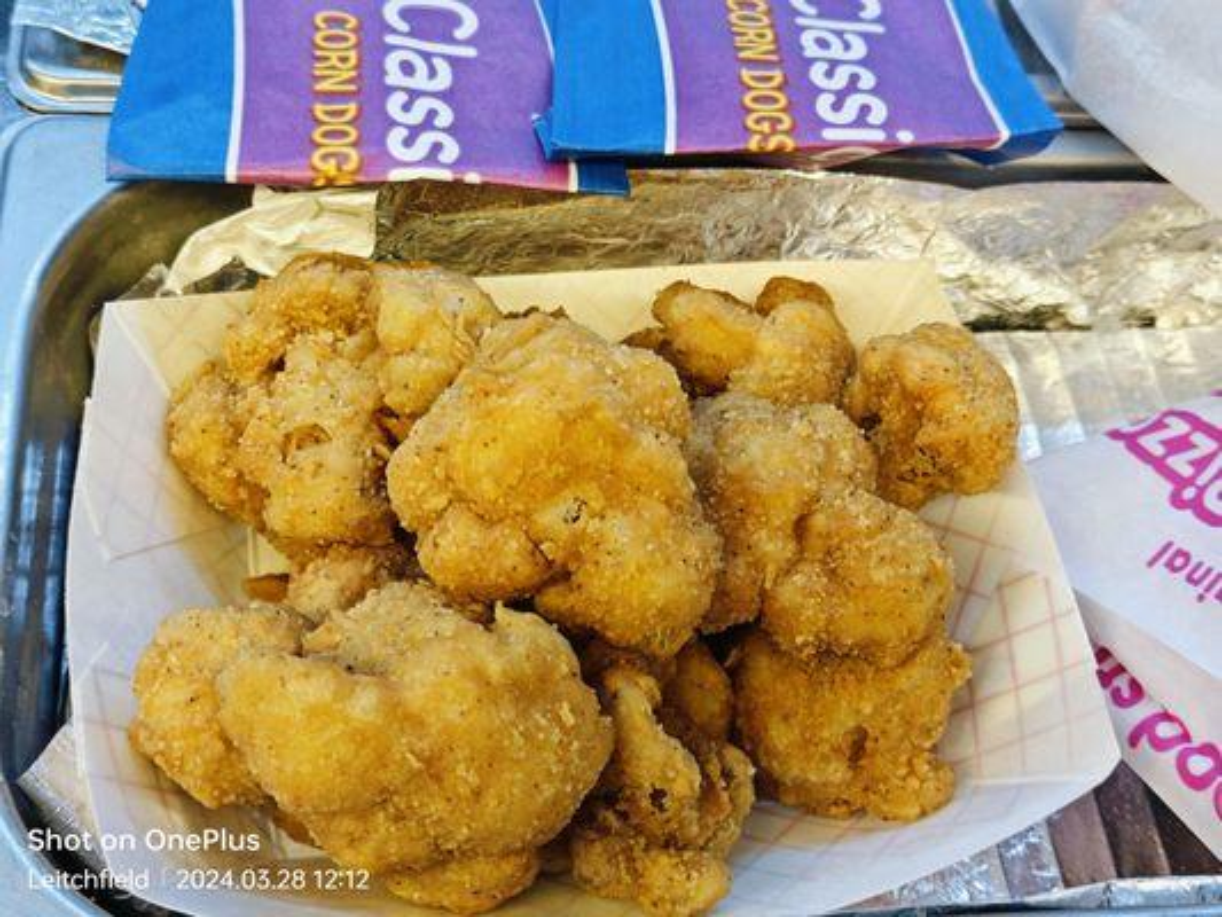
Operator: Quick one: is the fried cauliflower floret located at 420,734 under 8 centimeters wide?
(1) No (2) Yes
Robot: (2) Yes
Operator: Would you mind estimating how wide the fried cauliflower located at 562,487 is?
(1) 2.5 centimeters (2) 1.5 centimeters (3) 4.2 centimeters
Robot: (3) 4.2 centimeters
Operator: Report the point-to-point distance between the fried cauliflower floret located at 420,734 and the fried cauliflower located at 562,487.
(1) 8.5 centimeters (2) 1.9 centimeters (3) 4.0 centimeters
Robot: (3) 4.0 centimeters
